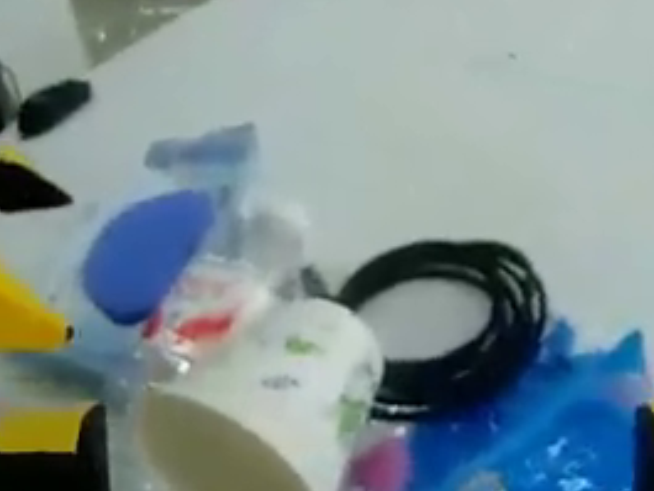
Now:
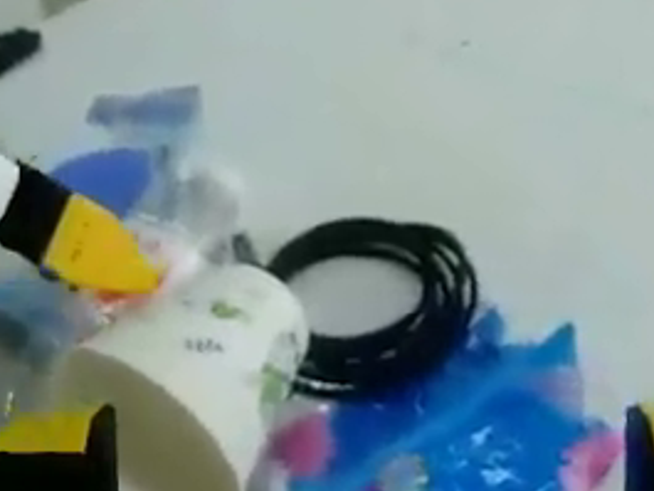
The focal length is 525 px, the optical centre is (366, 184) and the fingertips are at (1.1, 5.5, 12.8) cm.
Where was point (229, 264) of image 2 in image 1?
[300, 299]
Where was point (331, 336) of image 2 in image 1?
[405, 360]
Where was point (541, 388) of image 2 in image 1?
[613, 396]
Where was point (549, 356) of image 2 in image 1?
[618, 364]
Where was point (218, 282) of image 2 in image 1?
[290, 318]
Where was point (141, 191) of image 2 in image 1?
[206, 232]
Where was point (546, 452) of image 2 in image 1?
[620, 459]
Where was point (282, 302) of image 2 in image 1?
[354, 332]
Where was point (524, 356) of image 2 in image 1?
[594, 365]
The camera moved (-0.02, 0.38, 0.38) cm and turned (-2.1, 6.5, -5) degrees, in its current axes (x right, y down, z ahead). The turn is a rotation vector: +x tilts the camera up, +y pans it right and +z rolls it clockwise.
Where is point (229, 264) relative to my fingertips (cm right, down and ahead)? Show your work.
Match in image 1: (300, 299)
Lens distortion: small
Without the rotation = (300, 299) rotated by (2.1, -6.5, 5) degrees = (230, 272)
Shift in y = 272 − 264 = 8 px, too small to triangulate
Depth ≈ 25.1 cm
Right of the camera ≈ -6.7 cm
Down from the camera ≈ 3.9 cm
From the fingertips = (right, down, depth) − fingertips = (-6.7, 3.9, 25.1) − (1.1, 5.5, 12.8) = (-7.8, -1.6, 12.3) cm
Between the fingers? no
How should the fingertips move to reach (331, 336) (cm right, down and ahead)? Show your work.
Match in image 1: (405, 360)
Lens distortion: small
Without the rotation = (405, 360) rotated by (2.1, -6.5, 5) degrees = (331, 339)
Shift in y = 339 − 336 = 3 px, too small to triangulate
Depth ≈ 22.1 cm
Right of the camera ≈ -1.5 cm
Down from the camera ≈ 6.6 cm
From the fingertips = (right, down, depth) − fingertips = (-1.5, 6.6, 22.1) − (1.1, 5.5, 12.8) = (-2.6, 1.1, 9.3) cm
Between the fingers? no
